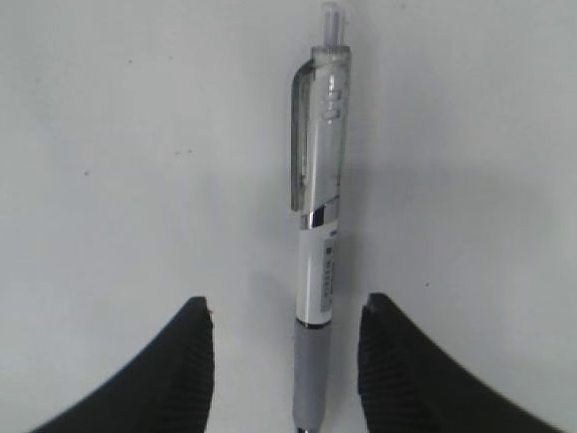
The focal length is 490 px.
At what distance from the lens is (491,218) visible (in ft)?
0.493

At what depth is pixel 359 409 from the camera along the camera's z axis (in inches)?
6.97

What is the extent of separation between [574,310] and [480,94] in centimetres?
7.5

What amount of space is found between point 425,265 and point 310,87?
0.220ft

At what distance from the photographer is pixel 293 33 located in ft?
0.463

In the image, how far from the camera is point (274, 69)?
14.5cm

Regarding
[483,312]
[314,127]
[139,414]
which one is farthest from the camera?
[483,312]

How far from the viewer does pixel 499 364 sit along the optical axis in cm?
16.5

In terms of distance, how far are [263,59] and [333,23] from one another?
0.023 meters

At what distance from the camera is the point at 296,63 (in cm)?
14.3

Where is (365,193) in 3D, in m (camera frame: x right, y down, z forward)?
(0.024, -0.007, 0.153)

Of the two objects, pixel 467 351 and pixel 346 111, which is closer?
pixel 346 111

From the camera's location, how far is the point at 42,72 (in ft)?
0.508

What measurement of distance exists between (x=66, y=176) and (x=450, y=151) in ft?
0.404

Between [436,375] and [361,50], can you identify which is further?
[361,50]

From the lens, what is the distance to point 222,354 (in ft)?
0.583

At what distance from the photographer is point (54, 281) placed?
178 millimetres

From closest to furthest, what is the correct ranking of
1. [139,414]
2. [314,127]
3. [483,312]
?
[139,414] → [314,127] → [483,312]

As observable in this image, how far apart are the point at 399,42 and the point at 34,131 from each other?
0.118m

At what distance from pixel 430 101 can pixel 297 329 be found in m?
0.082

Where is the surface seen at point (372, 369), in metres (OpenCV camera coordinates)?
(0.018, 0.032, 0.105)

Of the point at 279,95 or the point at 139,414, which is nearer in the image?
the point at 139,414

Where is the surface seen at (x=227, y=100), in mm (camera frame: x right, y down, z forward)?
(-19, -35, 150)
